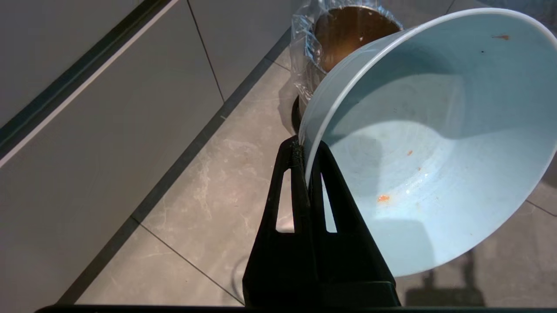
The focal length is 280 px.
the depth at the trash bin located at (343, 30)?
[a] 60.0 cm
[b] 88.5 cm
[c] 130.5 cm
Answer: a
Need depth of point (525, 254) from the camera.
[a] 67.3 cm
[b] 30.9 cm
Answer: a
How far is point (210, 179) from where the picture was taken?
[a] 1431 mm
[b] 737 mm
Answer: b
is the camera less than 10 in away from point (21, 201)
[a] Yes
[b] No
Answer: b
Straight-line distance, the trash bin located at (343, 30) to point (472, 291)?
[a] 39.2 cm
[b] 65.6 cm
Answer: b
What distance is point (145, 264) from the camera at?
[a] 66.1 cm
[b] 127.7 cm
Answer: a
